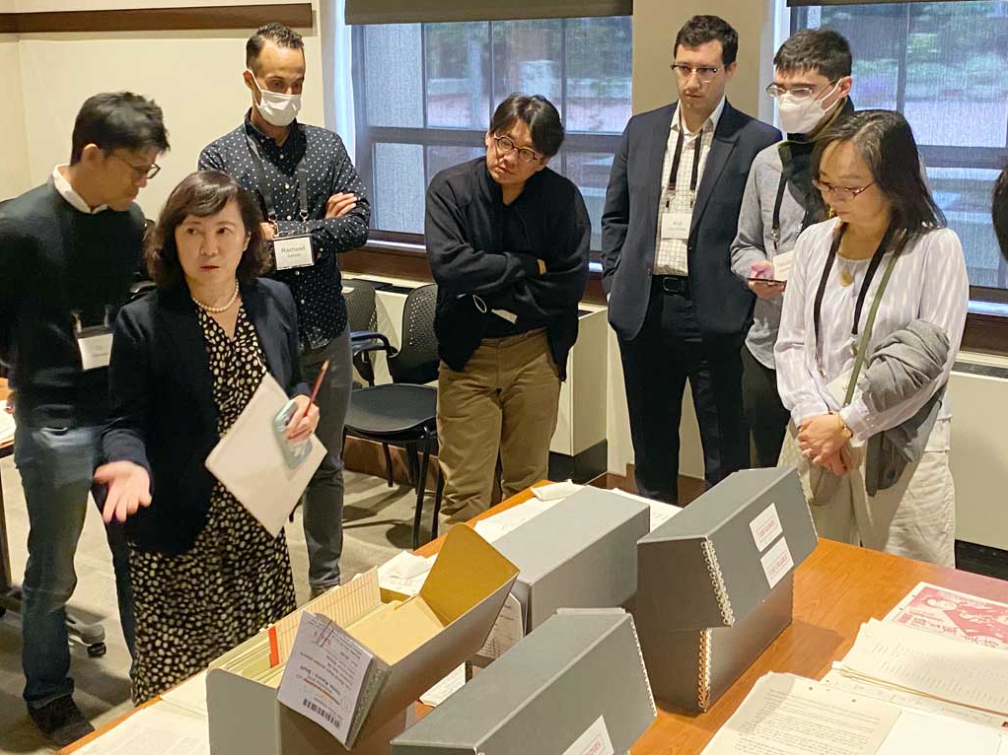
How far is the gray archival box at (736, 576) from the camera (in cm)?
165.9
